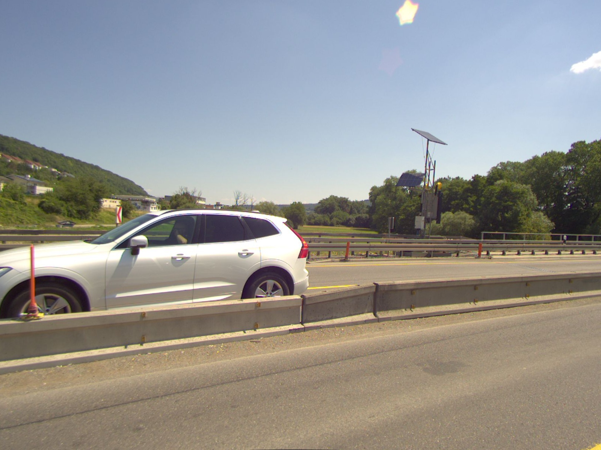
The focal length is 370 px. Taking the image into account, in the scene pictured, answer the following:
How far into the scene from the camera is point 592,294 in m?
8.25

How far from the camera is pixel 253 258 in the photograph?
5.57m

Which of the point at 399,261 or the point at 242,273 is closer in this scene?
the point at 242,273

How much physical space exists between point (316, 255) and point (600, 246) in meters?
28.6

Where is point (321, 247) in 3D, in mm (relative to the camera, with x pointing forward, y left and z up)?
(6206, -343, -362)

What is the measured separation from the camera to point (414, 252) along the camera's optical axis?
18.2 meters

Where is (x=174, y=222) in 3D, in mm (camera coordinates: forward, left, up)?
(5172, 1778, 31)

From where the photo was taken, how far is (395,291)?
19.2ft

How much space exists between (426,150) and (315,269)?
15.0 meters

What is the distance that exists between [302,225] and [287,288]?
3.53ft

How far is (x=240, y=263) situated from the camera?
543cm

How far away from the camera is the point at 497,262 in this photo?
15661 mm

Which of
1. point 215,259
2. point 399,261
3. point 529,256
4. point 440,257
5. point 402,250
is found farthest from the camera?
point 529,256

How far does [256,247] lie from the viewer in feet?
18.5

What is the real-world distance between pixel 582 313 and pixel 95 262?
7815mm

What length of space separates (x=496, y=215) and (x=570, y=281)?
79.8 metres

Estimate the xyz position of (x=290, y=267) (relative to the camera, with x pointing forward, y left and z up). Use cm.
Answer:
(589, 16, -65)

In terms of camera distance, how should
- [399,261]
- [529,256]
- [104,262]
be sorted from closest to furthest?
[104,262] → [399,261] → [529,256]

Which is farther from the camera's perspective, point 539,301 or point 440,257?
point 440,257

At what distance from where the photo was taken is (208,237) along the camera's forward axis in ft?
18.1

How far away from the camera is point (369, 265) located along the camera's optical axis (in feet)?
42.4

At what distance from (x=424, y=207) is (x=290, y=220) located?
1496cm

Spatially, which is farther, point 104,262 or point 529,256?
point 529,256
